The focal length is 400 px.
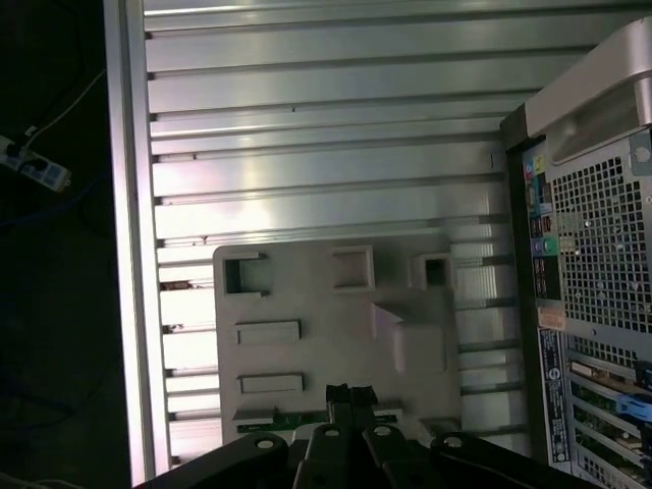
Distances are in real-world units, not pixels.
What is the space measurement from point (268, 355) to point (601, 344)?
26.4 cm

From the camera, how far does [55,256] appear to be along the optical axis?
117.4cm

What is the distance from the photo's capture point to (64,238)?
1.177 metres

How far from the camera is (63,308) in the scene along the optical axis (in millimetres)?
1169

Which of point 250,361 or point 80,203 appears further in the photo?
point 80,203

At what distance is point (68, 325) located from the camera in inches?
45.97

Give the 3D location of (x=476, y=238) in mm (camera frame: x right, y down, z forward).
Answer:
(142, -10, 380)

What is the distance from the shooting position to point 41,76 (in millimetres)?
1202

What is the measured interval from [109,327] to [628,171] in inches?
49.87

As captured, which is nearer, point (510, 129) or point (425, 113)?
point (510, 129)

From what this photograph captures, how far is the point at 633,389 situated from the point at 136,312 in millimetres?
393

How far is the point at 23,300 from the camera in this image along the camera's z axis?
1.165m

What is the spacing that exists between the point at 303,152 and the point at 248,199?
68mm

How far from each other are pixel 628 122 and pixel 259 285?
0.295 metres

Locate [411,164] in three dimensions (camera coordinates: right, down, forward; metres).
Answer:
(0.081, -0.080, 0.381)

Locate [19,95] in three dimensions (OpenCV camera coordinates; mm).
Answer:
(-918, -463, 1196)

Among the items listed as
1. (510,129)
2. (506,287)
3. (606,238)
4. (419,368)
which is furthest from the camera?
(506,287)

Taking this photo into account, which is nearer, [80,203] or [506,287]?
[506,287]

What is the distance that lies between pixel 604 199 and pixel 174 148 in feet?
1.154

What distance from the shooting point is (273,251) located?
36.8 centimetres

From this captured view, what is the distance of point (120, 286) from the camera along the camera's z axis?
0.369 metres

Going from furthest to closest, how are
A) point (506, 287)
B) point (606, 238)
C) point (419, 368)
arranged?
point (506, 287) > point (606, 238) > point (419, 368)

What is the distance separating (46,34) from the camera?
1209 millimetres
